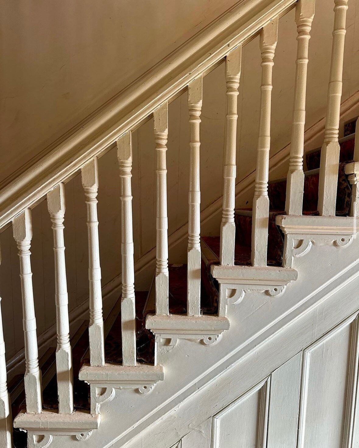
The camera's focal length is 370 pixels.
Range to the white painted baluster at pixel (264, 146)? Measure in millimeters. The depth is 1306 millimeters.
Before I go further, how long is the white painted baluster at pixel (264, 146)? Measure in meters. 0.850 meters end to end.
